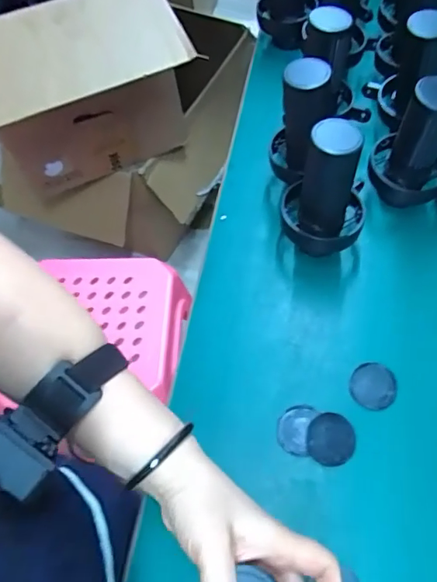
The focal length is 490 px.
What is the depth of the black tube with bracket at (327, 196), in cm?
55.7
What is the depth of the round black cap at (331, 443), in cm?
49.1
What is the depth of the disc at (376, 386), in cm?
52.1
